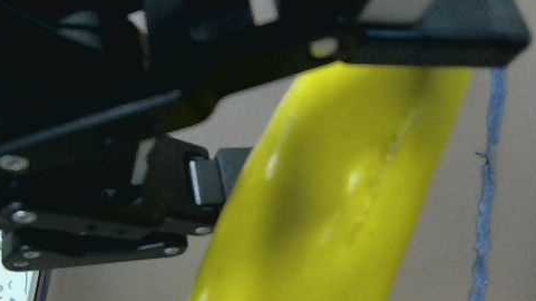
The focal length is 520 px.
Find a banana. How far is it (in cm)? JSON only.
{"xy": [300, 265], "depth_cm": 11.5}
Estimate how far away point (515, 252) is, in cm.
29.0
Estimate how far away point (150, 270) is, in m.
0.45
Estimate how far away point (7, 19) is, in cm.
8.9
